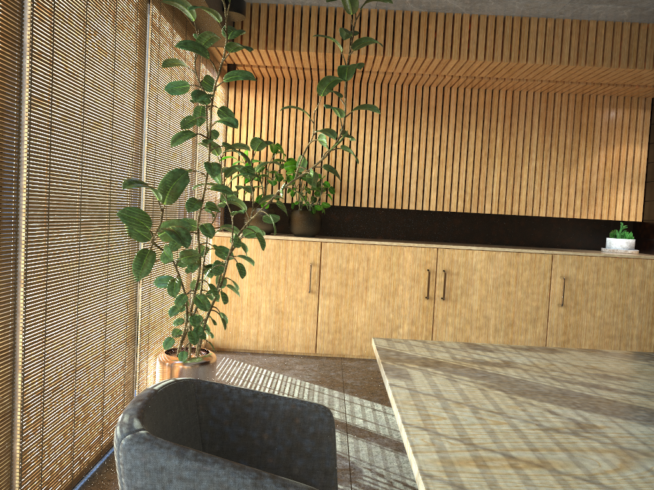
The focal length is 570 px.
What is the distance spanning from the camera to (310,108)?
674 centimetres

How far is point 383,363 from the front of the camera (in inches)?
90.5

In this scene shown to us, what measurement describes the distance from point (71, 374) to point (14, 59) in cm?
152

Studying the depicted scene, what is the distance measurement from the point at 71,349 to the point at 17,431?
52cm

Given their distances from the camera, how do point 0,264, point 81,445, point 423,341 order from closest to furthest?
point 0,264 < point 423,341 < point 81,445

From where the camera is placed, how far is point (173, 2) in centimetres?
387

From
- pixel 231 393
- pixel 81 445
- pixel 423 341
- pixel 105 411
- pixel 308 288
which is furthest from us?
pixel 308 288

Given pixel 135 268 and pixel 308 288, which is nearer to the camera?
pixel 135 268

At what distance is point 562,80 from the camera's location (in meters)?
5.93

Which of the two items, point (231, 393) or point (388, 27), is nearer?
point (231, 393)

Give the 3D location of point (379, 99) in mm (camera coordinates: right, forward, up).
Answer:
(600, 6528, 1675)

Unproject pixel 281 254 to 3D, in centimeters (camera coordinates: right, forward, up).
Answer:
(-48, 602, -10)

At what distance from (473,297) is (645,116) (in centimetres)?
297

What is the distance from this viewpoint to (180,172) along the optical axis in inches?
133

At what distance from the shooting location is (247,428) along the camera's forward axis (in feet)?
6.59

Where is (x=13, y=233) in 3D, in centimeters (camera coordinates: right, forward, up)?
(-125, 226, 4)

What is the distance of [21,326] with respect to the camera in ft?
7.77

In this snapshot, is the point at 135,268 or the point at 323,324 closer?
the point at 135,268

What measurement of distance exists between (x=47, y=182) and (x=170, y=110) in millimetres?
1939

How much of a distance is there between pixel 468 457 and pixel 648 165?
6.27 meters

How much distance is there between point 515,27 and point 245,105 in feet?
9.84

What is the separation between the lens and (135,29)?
3491mm

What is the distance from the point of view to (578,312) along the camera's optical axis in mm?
6035
